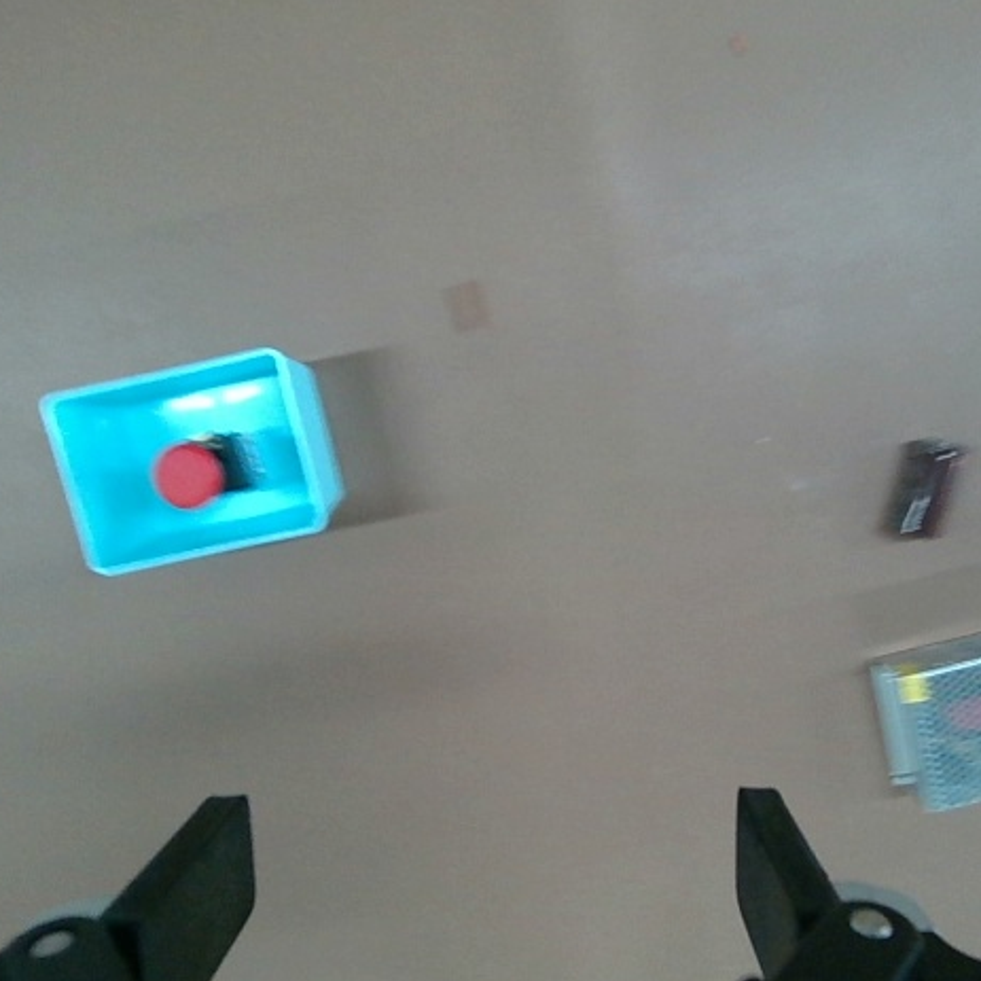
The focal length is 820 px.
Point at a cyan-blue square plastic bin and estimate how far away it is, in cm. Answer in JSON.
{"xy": [109, 429], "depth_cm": 51.7}
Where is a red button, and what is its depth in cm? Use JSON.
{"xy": [189, 471], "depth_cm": 46.7}
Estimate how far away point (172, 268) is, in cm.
52.3
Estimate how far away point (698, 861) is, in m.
0.588
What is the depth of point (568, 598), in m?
0.557
